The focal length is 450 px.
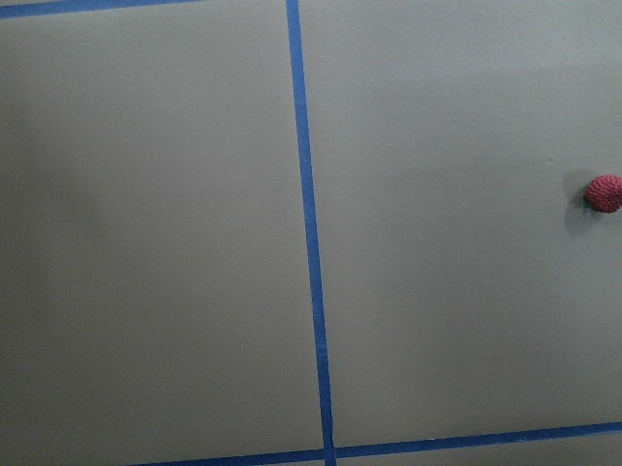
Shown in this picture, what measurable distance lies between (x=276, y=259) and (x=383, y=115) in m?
0.148

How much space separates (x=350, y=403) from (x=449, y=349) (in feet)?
0.315

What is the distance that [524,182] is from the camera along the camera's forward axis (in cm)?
37.6

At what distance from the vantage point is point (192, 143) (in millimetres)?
369

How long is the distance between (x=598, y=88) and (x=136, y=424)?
478mm

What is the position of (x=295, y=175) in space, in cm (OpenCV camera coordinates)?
(-1.3, -5.0, 37.2)

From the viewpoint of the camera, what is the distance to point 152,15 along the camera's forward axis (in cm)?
36.2

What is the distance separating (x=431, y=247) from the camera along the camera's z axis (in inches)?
14.88

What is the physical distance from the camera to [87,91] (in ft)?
1.199

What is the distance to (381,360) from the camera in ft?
1.258

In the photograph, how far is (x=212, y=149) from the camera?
0.370 meters

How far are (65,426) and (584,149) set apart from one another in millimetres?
495

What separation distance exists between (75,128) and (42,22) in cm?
8.8

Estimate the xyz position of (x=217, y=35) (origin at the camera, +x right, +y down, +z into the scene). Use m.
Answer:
(-0.076, -0.162, 0.364)

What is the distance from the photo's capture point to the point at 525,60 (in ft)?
1.211

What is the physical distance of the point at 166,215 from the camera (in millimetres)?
373

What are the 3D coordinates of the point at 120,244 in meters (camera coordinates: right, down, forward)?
(-0.157, 0.007, 0.374)

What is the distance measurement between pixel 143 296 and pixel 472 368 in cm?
28.4
